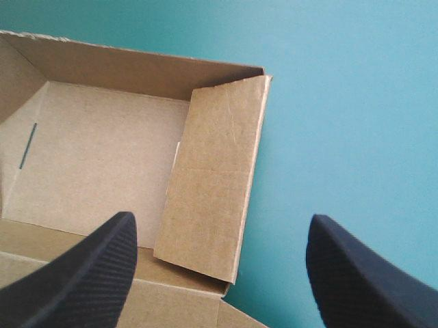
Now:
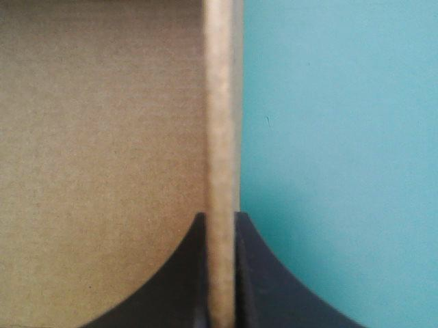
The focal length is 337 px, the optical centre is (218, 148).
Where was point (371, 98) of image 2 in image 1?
[352, 113]
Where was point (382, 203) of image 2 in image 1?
[354, 219]
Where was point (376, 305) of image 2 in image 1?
hidden
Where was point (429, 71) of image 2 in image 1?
[408, 92]
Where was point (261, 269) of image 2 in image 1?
on the gripper
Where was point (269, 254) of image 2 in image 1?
on the gripper
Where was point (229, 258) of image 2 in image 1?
moved
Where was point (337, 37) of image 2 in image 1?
[323, 46]
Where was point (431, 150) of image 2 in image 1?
[404, 171]
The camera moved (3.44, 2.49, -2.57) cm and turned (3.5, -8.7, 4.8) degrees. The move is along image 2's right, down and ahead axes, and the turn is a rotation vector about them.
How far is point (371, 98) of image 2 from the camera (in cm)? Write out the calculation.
Same point in image 1: (352, 113)
Lens distortion: small
Corrected for the turn = (352, 113) rotated by (-3.5, 8.7, -4.8) degrees = (412, 118)
Shift in x = 412 - 371 = 41 px
Pixels from centre = 412 - 218 = 194 px
Depth = (focal length · move right - pixels from centre · move ahead) / shift = (337 · 3.44 - 194 · (-2.57)) / 41 = (1159.28 - (-498.58)) / 41 = 1657.86 / 41 = 40.4 cm
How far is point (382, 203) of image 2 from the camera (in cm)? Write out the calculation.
Same point in image 1: (354, 219)
Lens distortion: small
Corrected for the turn = (354, 219) rotated by (-3.5, 8.7, -4.8) degrees = (428, 232)
Shift in x = 428 - 382 = 46 px
Pixels from centre = 428 - 218 = 210 px
Depth = (focal length · move right - pixels from centre · move ahead) / shift = (337 · 3.44 - 210 · (-2.57)) / 46 = (1159.28 - (-539.7)) / 46 = 1698.98 / 46 = 36.9 cm
